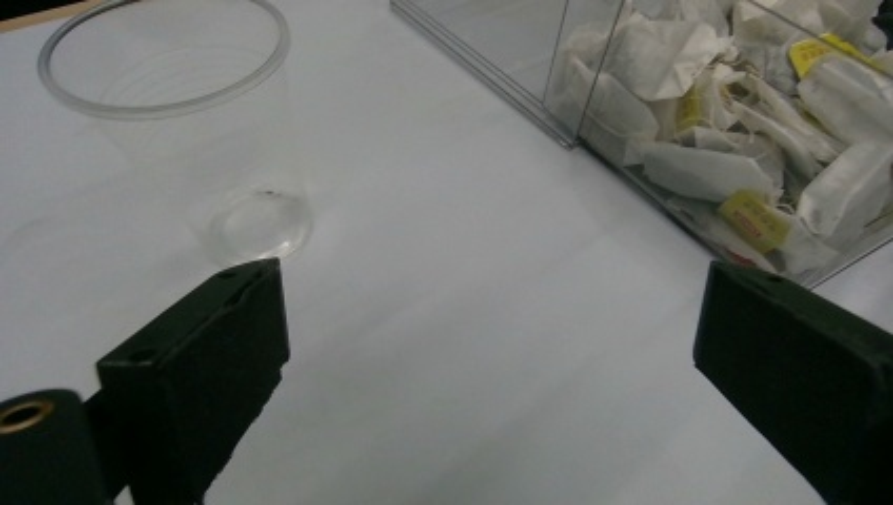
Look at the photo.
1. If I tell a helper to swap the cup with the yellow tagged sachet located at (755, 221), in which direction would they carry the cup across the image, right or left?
Right.
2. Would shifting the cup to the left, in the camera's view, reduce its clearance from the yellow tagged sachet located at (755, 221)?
No.
